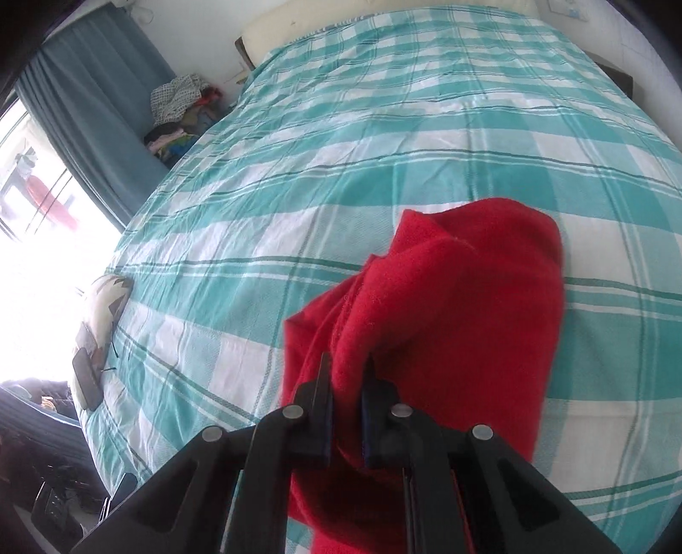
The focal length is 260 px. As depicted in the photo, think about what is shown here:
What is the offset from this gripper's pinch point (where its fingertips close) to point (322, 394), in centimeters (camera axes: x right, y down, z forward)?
(-0.9, -0.2, -4.3)

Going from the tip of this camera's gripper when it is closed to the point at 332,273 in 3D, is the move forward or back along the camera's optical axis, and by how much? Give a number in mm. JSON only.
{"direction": "forward", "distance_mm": 128}

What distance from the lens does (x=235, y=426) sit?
0.229 meters

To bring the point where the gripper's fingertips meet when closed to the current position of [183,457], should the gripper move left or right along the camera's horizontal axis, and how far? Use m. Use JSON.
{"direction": "left", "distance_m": 0.046}

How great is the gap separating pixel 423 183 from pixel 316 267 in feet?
0.490

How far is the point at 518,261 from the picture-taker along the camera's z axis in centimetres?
13.3

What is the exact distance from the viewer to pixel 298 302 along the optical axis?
0.257 meters

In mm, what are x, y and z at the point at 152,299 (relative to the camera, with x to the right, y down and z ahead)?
(-375, 12, 414)

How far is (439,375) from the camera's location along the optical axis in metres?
0.115

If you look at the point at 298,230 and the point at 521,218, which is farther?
the point at 298,230

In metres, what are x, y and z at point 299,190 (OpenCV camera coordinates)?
(-0.064, -0.146, 0.350)

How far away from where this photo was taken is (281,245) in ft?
0.988

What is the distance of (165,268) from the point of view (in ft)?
1.446

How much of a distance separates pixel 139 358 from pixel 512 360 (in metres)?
0.518

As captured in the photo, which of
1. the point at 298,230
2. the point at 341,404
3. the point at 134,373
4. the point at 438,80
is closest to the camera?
the point at 341,404

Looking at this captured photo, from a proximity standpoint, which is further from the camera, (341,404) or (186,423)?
(186,423)

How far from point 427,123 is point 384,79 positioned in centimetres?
40.3

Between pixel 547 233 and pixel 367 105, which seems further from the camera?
pixel 367 105

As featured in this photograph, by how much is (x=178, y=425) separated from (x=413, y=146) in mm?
471

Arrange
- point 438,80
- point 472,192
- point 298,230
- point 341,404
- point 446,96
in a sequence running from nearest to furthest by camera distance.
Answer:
point 341,404 → point 472,192 → point 298,230 → point 446,96 → point 438,80

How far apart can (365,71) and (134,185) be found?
5.243ft

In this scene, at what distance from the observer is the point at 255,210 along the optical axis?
37.3 cm

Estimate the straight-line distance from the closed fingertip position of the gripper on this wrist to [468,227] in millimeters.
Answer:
116

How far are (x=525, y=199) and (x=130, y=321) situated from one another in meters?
0.701

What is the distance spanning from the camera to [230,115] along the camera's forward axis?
1.003m

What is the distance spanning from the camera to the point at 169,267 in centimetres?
43.3

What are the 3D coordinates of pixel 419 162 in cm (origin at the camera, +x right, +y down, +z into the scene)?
(9.0, -15.7, 28.0)
